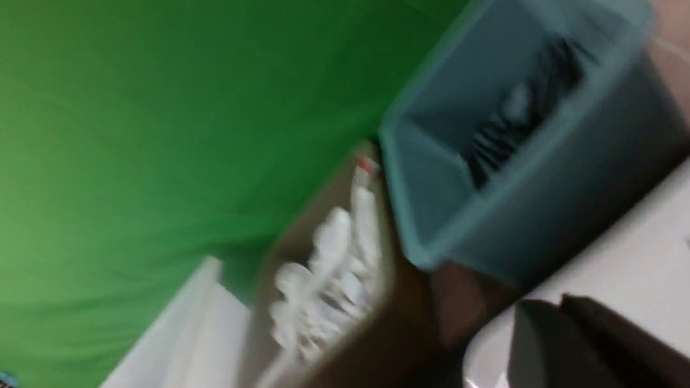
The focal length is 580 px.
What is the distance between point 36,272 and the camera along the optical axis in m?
0.749

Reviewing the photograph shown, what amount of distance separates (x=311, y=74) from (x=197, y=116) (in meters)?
0.136

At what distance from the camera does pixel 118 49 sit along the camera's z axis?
1.987 feet

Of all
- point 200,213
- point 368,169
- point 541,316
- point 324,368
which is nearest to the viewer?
point 541,316

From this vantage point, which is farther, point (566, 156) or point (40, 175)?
point (40, 175)

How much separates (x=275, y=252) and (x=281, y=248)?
0.037ft

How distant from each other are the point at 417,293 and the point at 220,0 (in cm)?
34.8

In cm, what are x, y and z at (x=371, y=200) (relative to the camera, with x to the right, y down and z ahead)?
(2.6, 0.6, 57.7)

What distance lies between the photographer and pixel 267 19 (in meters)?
0.600

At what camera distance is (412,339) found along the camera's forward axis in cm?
47.6

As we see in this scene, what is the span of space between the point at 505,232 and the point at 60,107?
19.30 inches

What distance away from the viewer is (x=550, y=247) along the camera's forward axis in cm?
43.9

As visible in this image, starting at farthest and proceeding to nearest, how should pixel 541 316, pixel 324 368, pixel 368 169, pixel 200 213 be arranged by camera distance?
pixel 200 213
pixel 368 169
pixel 324 368
pixel 541 316

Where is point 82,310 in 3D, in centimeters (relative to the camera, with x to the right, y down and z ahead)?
(-35.2, 15.6, 78.8)

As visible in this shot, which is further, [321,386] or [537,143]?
[321,386]

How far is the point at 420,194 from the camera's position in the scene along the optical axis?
20.31 inches

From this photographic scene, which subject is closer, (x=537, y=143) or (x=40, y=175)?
(x=537, y=143)

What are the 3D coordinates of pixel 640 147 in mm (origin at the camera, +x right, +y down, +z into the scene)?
(199, -32, 398)

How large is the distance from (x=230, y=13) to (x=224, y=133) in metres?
0.135

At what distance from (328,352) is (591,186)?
0.235 m

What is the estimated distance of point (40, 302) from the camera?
2.547 feet

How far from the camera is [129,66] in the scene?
0.616 metres

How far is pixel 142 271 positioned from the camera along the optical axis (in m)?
0.760
